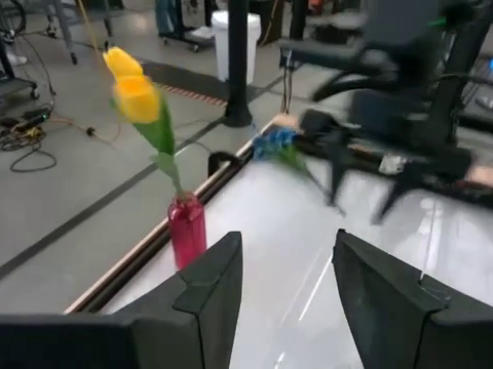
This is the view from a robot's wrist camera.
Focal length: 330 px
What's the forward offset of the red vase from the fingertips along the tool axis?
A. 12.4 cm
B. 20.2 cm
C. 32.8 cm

C

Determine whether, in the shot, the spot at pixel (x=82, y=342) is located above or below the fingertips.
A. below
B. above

A

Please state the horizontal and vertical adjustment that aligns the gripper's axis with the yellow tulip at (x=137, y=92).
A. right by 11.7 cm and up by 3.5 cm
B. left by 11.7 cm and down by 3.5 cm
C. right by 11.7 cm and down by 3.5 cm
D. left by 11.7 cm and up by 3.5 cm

D

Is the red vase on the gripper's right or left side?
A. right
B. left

B

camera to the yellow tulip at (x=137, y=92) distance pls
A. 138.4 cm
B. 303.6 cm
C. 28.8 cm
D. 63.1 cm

C

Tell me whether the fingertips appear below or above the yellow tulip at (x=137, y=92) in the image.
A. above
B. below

B

